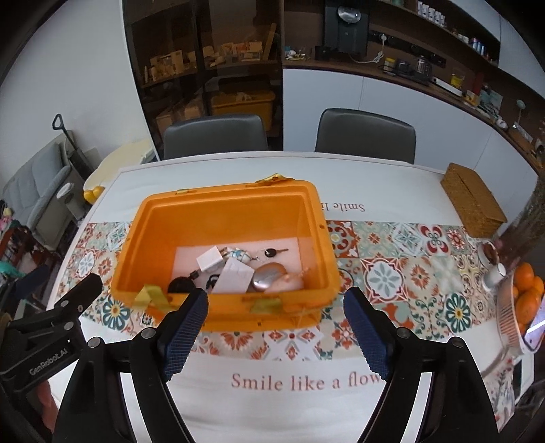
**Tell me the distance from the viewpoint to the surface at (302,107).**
About 910 millimetres

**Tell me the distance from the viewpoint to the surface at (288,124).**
About 985 millimetres

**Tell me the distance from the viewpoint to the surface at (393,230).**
About 445 millimetres

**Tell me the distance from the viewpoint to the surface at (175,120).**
About 1098 millimetres

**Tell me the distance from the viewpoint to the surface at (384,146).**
About 626 millimetres

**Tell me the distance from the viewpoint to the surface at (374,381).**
About 256 millimetres

